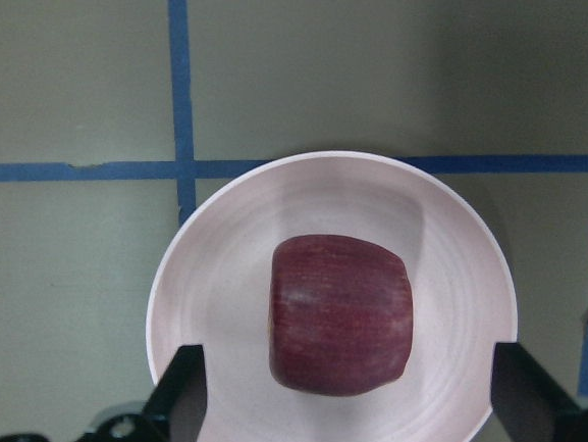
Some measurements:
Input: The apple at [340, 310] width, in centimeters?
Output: About 6.0 cm.
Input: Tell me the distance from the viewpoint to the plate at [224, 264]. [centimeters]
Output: About 26.0 cm.
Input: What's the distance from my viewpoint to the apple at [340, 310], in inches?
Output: About 7.7 in.
